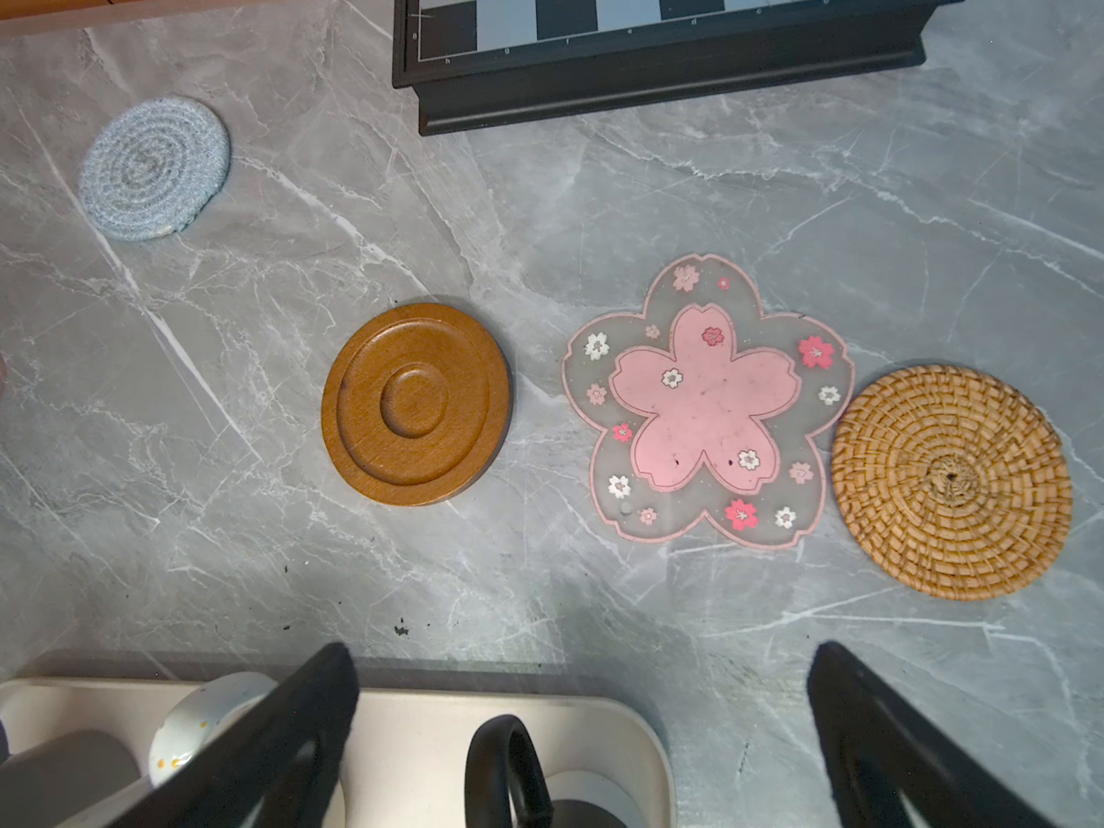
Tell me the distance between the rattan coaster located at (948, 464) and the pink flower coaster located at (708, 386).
121 millimetres
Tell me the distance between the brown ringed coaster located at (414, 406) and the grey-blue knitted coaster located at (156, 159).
259 millimetres
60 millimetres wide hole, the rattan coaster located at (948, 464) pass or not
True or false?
false
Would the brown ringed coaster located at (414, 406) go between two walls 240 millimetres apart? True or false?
true
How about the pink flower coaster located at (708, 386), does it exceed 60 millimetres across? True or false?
true
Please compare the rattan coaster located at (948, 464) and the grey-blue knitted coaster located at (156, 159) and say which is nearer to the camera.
the rattan coaster
